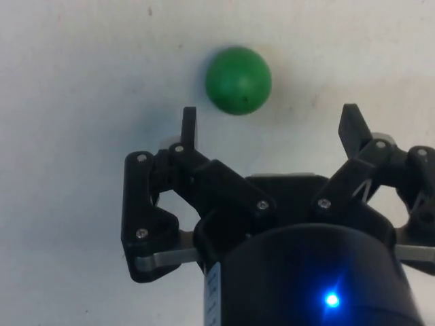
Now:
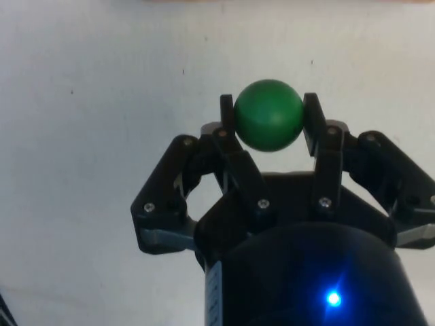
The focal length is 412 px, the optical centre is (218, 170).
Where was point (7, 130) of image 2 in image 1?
out of view
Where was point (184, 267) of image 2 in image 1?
[183, 289]
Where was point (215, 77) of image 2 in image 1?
[187, 25]
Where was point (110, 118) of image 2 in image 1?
[42, 101]
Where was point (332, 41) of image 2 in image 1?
out of view
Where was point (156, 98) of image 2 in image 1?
[103, 65]
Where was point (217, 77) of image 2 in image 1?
[190, 25]
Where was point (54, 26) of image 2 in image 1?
out of view
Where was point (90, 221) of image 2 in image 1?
[50, 241]
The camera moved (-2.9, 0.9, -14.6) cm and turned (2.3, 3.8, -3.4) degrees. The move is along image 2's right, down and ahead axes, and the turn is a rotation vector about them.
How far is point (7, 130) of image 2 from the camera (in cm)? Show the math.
In image 1: out of view, so can't triangulate
Depth ≈ 44.6 cm
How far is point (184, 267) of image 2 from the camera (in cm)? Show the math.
In image 1: (183, 289)
Lens distortion: small
With the camera's turn undone = (183, 289) rotated by (-2.3, -3.8, 3.4) degrees = (147, 305)
Parallax in y = 305 − 267 = 38 px
Pixels from centre = 305 − 170 = 135 px
Depth = (focal length × move down − pixels from centre × move ahead) / parallax = (412 × 0.9 − 135 × (-14.6)) / 38 = (370.8 − (-1971)) / 38 = 2341.8 / 38 = 61.6 cm
